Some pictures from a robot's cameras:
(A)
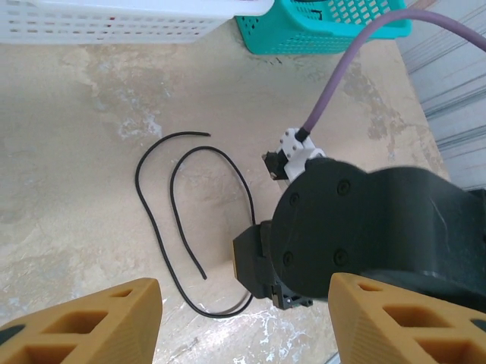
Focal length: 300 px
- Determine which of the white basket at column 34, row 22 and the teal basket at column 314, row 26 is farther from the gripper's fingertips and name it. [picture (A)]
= teal basket
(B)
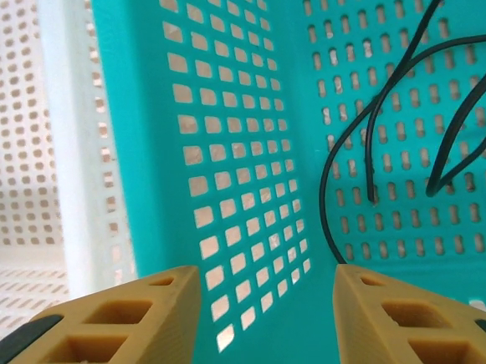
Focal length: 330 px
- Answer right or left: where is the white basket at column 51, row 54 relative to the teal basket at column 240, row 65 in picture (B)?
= left
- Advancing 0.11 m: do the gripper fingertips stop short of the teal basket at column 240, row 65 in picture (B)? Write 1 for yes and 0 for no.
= 0
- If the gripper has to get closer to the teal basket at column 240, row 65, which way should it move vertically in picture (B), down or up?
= up
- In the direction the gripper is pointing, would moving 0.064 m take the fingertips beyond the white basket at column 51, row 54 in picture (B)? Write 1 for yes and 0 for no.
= 1
